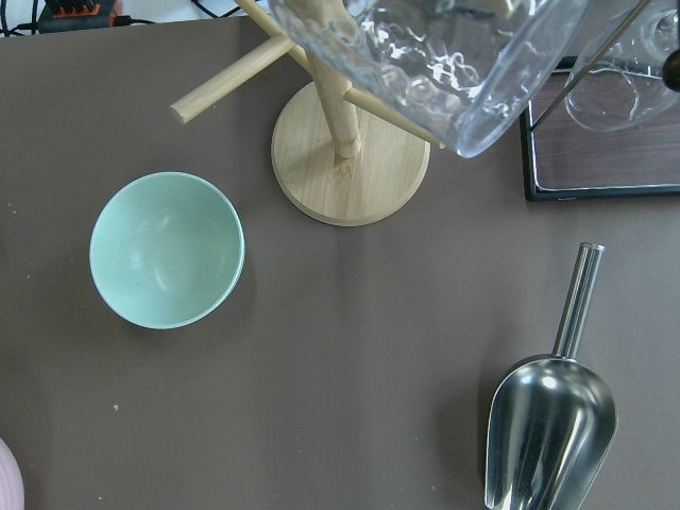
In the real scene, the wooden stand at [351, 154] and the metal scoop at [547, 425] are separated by 29 cm, point to point.
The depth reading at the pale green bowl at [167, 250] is 46 cm.
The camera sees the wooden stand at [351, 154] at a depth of 45 cm.
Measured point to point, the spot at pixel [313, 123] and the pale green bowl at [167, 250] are 18 cm apart.
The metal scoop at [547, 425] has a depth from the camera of 41 cm.
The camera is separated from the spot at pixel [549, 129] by 45 cm.
